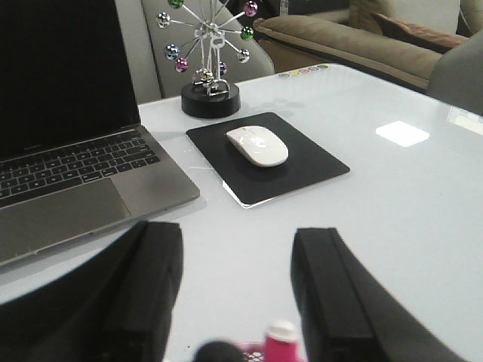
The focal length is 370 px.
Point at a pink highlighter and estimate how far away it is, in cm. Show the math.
Position in the image: (281, 337)
Edge pixels: (265, 340), (296, 340)
Apparent size = 296 − 265 = 31 px
Real size ≈ 1.4 cm
Distance = focal length × real size / apparent size = 370 × 1.4 / 31 = 16.7 cm
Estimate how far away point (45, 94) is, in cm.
50.1
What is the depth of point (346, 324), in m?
0.074
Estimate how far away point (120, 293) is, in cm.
8.3
